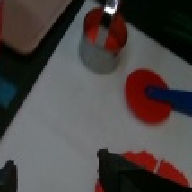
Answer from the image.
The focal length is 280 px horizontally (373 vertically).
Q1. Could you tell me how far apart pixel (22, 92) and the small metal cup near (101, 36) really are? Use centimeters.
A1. 9.1 cm

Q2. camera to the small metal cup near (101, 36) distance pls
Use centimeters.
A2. 28.9 cm

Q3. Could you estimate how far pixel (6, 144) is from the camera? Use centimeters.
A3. 26.2 cm

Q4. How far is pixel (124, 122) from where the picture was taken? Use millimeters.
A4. 301 mm

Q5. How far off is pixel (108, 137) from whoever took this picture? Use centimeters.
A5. 29.0 cm

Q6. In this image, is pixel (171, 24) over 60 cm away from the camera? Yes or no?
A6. No

